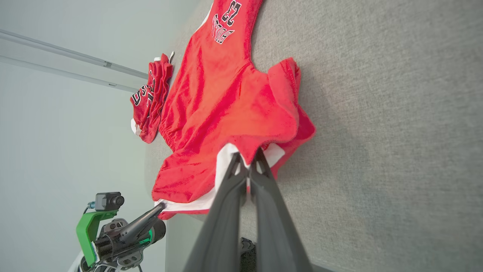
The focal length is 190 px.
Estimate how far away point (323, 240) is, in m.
0.164
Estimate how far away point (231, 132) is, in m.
0.223
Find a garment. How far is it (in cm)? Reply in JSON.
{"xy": [146, 99], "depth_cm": 49.4}
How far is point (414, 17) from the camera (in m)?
0.110
